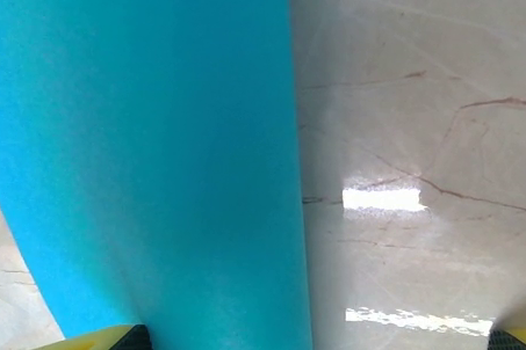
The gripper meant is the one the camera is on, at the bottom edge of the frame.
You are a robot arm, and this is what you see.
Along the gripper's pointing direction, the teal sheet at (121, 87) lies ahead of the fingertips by 0.7 cm.
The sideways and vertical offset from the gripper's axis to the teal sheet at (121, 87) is 3.4 cm to the left and 5.2 cm up.
